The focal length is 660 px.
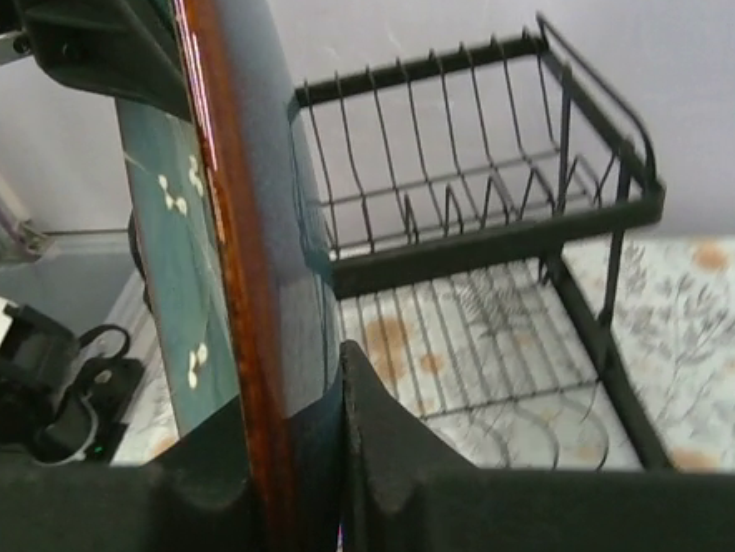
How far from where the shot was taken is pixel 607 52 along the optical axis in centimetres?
56.0

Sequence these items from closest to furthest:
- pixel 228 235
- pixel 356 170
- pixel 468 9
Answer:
pixel 228 235 → pixel 468 9 → pixel 356 170

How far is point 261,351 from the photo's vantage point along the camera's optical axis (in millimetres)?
83

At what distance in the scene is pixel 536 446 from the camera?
0.491m

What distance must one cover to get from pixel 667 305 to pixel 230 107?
0.567m

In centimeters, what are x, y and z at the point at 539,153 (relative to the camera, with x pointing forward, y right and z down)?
(63.4, 16.3, -11.7)

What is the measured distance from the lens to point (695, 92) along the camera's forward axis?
0.574 metres

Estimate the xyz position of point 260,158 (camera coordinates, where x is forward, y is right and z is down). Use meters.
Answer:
(0.096, -0.016, -0.017)

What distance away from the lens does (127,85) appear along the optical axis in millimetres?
202

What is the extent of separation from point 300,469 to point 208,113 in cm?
5.0

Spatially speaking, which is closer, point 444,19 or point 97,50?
point 97,50

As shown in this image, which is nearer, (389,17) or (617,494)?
(617,494)

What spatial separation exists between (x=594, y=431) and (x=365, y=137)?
13.63 inches

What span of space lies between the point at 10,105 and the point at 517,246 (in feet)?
2.064

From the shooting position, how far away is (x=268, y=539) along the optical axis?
7.7cm

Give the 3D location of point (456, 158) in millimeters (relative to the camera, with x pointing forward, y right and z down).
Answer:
(644, 86, -115)

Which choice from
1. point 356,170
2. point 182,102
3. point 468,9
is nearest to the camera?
point 182,102

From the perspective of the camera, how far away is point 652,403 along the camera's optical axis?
51.6cm

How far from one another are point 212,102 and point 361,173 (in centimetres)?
60.6

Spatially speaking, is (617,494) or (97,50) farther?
(97,50)

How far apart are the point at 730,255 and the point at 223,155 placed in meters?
0.628

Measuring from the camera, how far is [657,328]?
0.565 metres

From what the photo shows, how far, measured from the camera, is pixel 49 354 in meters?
0.500
